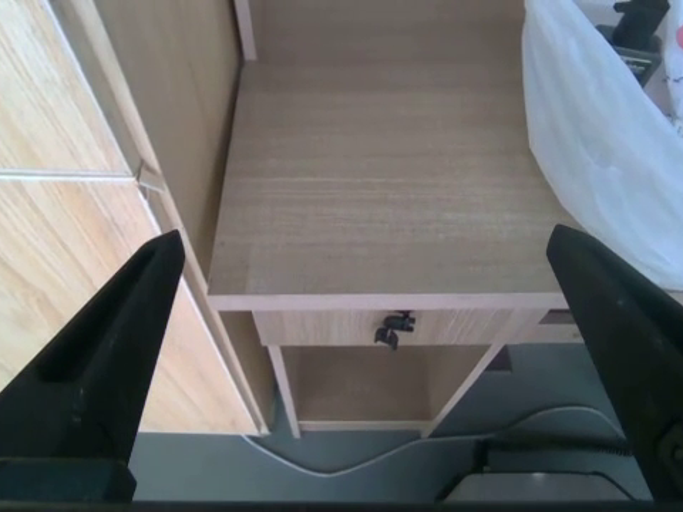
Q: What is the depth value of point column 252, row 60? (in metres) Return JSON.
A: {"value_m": 0.575}
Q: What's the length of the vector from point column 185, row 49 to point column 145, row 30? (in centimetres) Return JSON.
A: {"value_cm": 8.3}
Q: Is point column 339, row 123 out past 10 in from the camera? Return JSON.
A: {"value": true}
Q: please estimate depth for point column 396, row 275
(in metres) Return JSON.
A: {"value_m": 0.413}
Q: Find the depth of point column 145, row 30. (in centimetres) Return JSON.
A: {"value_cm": 30.5}
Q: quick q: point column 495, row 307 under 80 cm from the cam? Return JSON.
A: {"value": true}
